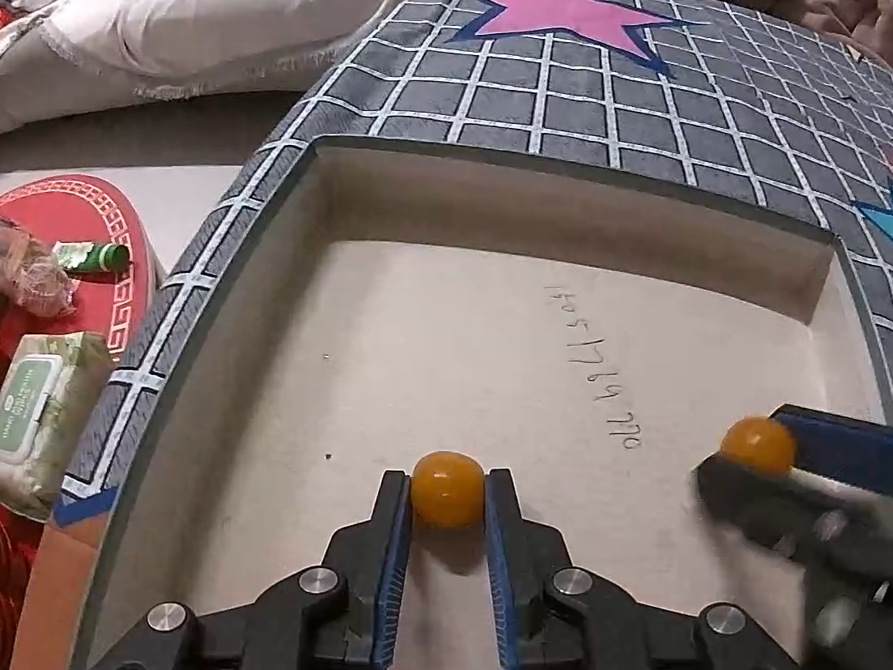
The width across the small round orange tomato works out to 0.7 in.
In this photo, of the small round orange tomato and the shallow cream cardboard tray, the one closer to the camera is the small round orange tomato.
